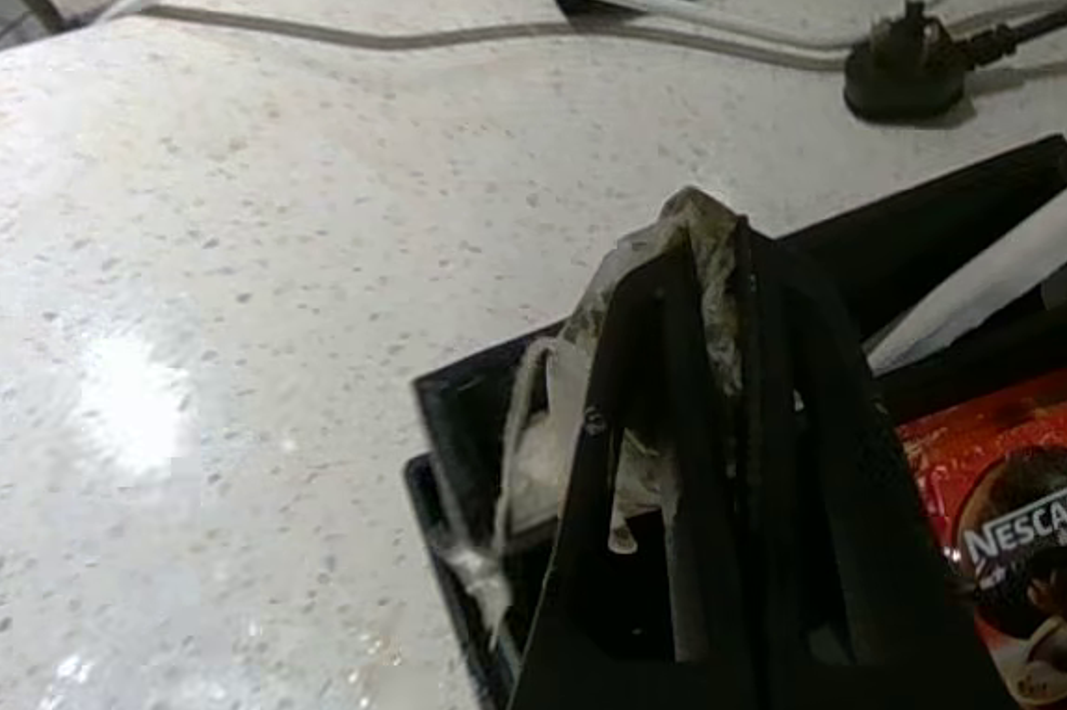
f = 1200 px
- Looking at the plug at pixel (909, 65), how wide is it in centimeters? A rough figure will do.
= 4
